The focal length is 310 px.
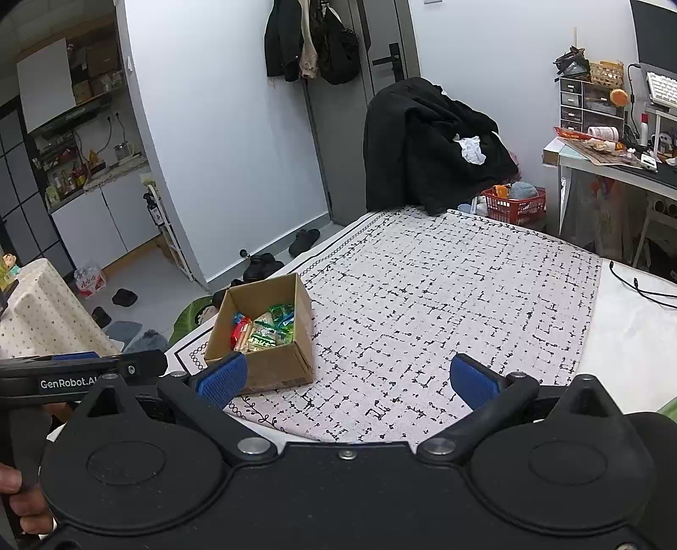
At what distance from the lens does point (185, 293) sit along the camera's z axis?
1652 millimetres

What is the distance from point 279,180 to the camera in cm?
172.5

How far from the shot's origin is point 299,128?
168.8 centimetres

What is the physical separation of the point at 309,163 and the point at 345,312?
1449mm

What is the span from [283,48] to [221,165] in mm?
676

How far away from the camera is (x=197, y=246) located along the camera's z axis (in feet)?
4.912

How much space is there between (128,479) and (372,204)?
0.955 m

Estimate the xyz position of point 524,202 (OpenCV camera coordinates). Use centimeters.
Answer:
(45.9, -19.8, 71.5)

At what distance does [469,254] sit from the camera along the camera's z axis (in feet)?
2.243

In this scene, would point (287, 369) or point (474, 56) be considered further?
point (474, 56)

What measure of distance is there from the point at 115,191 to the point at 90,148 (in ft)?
2.243

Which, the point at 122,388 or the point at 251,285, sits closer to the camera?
the point at 122,388

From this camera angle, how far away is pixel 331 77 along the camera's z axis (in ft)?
4.287

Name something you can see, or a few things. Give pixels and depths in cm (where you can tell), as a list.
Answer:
- red basket (514, 207): 73.8 cm
- cluttered desk (614, 165)

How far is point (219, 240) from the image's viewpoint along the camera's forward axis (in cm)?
157.7

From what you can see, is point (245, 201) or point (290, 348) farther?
point (245, 201)

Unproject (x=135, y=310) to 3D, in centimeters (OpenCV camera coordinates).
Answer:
(-129.9, 19.2, 161.5)

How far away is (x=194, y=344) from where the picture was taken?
609 mm
